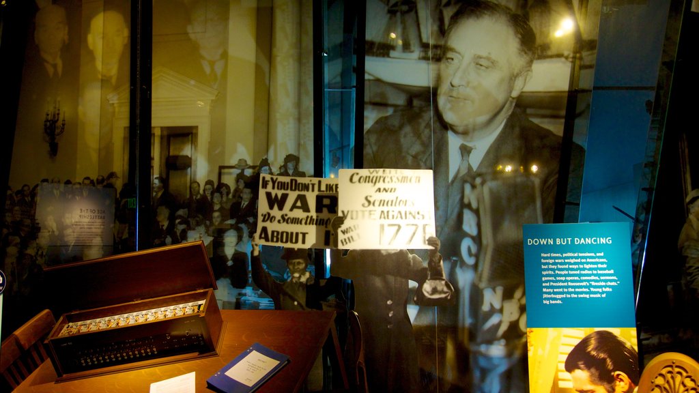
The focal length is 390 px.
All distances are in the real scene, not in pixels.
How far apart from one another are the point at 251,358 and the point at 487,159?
225cm

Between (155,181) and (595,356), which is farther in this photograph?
(155,181)

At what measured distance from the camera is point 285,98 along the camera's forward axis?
124 inches

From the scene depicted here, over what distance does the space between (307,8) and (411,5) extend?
833 millimetres

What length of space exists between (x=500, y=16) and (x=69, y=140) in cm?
369

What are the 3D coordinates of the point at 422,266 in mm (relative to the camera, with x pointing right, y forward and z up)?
(568, 3014, -541)

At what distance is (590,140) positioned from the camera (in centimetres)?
296

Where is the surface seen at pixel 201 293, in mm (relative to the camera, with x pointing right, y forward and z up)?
(-805, 2113, -524)

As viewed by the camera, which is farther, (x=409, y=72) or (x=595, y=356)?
(x=409, y=72)

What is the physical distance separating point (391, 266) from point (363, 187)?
0.67 meters

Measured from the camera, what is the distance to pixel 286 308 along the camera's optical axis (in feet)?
10.4

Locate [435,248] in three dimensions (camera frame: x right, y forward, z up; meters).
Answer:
(0.63, 2.87, -0.39)

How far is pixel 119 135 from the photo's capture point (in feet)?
10.8

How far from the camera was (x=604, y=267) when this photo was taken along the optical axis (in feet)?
8.70

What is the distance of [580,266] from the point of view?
266 centimetres

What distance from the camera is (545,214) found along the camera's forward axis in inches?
119

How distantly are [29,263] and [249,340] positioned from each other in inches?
93.3

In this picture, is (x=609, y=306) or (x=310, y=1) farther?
(x=310, y=1)

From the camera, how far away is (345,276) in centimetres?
304

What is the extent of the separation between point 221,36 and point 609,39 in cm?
304

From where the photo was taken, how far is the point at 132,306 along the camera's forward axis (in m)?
2.08
